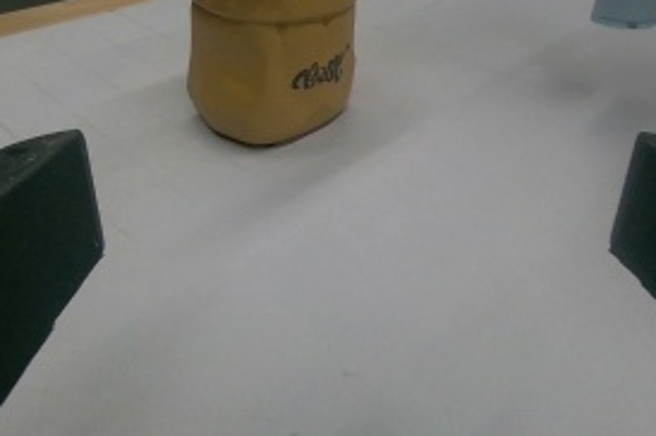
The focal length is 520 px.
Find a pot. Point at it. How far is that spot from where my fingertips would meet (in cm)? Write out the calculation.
Where the fingertips would meet: pixel (353, 160), depth ≈ 10.8 cm
Pot: pixel (271, 44), depth ≈ 21.7 cm
Forward = object depth - fingertip depth = 21.7 - 10.8 = 10.9 cm
Right of the fingertips ≈ -3.0 cm
Down from the fingertips ≈ -5.3 cm
Straight-line distance = √(forward² + right² + down²) = √(10.9² + (-3.0)² + (-5.3)²) = 12.5 cm
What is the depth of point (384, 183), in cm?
22.9
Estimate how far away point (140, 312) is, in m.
0.168
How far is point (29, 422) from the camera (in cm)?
13.8
